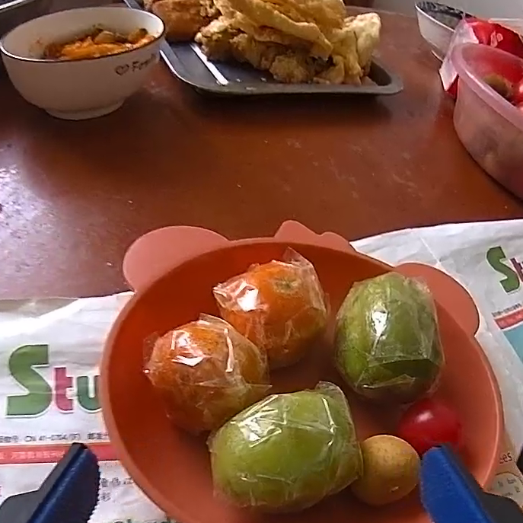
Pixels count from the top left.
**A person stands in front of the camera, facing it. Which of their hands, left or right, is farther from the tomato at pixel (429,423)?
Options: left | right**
right

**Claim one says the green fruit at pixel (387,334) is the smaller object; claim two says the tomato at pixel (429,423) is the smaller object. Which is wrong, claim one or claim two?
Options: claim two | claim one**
claim one

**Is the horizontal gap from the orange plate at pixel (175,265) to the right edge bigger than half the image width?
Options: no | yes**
yes

